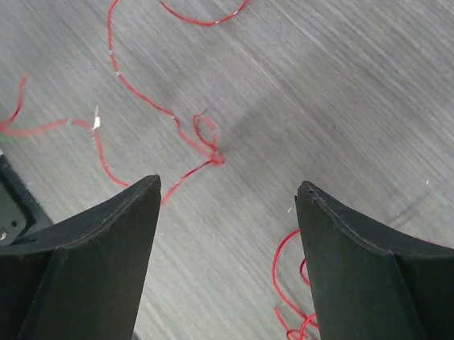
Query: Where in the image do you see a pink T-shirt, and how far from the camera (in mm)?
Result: This photo doesn't show any pink T-shirt.
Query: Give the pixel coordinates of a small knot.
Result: (x=213, y=155)
